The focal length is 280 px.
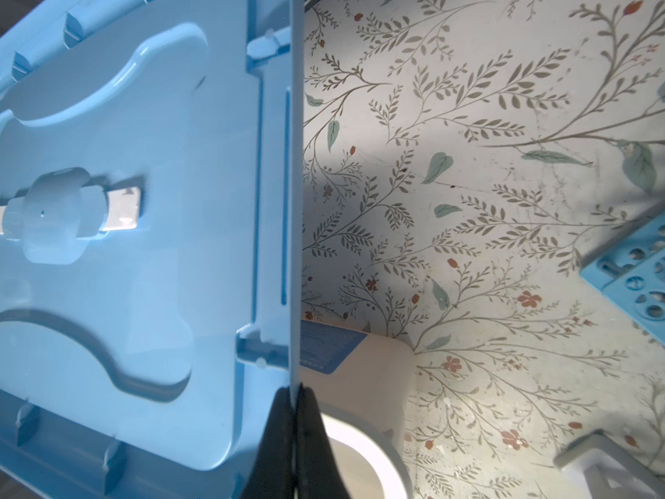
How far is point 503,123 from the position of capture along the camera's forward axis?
0.837 ft

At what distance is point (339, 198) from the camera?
0.328 meters

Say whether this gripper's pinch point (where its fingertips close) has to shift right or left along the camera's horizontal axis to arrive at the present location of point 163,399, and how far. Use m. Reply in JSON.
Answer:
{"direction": "left", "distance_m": 0.060}

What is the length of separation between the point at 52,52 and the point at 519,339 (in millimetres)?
407

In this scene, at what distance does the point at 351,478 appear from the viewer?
0.369 m

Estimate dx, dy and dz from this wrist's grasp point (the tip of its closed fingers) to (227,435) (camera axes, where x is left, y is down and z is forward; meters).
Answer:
(0.027, 0.019, 0.011)

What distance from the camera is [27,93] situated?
0.498ft

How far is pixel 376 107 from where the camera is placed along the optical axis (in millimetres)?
295

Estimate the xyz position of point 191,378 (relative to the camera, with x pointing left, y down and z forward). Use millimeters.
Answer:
(59, 50, 110)

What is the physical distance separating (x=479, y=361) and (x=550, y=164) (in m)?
0.173

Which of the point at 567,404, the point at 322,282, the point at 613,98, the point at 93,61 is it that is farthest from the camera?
the point at 322,282

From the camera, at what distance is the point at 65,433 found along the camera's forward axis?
0.431ft

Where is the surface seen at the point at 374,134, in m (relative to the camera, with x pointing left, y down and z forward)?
(-0.041, -0.114, 0.301)

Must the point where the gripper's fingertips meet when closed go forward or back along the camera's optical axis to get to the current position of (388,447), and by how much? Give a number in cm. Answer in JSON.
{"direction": "forward", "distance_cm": 6.1}

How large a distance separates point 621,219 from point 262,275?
10.87 inches

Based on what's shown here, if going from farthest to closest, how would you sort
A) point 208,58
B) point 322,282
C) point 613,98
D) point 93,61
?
point 322,282
point 613,98
point 93,61
point 208,58

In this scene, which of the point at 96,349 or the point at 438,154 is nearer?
the point at 96,349

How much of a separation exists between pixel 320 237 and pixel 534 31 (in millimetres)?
251

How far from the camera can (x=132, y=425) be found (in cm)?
11.9

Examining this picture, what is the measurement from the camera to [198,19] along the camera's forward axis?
4.51 inches

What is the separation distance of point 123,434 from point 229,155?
13.1 centimetres

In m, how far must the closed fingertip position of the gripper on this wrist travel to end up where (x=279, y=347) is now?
0.018

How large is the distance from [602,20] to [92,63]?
33.7 cm

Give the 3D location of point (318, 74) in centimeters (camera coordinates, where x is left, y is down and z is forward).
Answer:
(1.8, -18.7, 31.6)

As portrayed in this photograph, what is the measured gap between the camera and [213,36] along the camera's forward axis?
0.368 feet

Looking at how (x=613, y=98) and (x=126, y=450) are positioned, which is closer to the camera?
(x=126, y=450)

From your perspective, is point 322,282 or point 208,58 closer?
point 208,58
